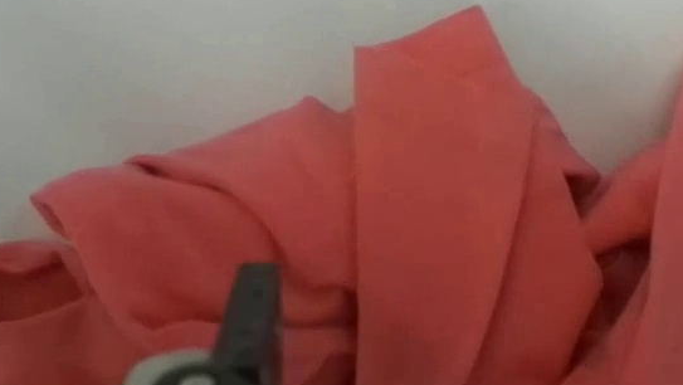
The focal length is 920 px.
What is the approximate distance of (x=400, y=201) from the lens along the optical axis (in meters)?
0.26

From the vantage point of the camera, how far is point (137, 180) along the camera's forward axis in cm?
25.5

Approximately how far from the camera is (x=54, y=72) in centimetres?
29.1

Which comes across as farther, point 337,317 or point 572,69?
point 572,69

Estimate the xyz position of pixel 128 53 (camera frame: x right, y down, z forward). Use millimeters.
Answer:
(-66, -44, 288)

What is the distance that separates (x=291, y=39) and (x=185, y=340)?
0.10 meters

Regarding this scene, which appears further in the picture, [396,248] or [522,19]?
[522,19]

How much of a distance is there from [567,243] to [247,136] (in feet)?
0.33

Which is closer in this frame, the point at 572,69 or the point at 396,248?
the point at 396,248

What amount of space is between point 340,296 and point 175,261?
4.7 centimetres

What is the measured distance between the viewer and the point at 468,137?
0.866ft

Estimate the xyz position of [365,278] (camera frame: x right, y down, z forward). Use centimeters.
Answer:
(0.7, 2.4, 25.5)

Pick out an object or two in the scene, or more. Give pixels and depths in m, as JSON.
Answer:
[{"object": "sweatshirt", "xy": [439, 199], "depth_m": 0.259}]

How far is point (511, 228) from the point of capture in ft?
0.86

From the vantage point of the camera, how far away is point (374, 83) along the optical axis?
0.26 meters

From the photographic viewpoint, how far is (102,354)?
29.3 centimetres

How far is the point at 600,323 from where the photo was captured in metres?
0.28

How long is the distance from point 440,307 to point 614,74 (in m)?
0.10
